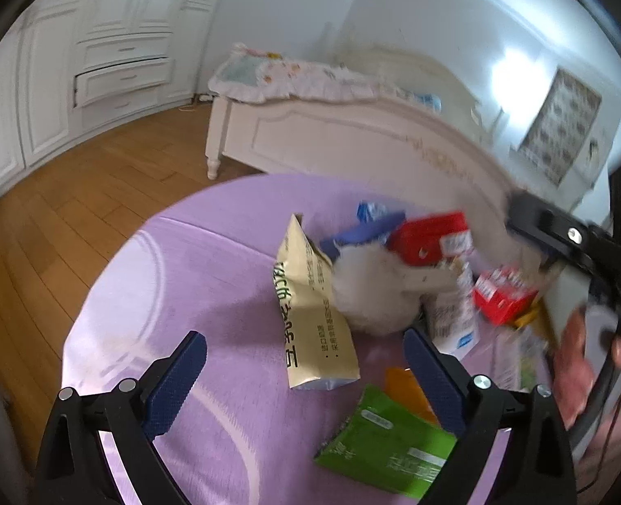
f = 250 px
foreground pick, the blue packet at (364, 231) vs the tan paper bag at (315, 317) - The tan paper bag
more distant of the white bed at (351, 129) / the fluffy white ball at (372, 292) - The white bed
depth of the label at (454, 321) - 175 millimeters
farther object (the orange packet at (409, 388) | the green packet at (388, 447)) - The orange packet
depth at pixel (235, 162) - 1372 millimeters
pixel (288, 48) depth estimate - 1995 millimeters
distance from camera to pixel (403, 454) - 114 millimeters
